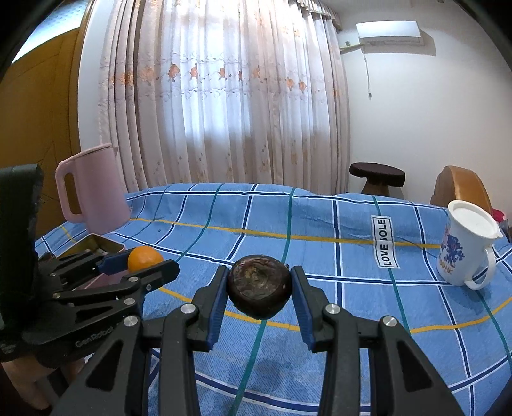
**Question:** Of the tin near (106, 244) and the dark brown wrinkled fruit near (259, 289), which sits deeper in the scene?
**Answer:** the tin

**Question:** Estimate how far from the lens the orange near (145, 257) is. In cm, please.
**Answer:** about 14.6cm

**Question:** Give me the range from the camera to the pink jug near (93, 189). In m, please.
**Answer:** about 0.341m

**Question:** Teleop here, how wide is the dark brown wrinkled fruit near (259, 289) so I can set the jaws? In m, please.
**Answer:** about 0.037m

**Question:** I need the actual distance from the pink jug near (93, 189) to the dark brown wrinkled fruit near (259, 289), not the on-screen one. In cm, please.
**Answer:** about 47.2cm

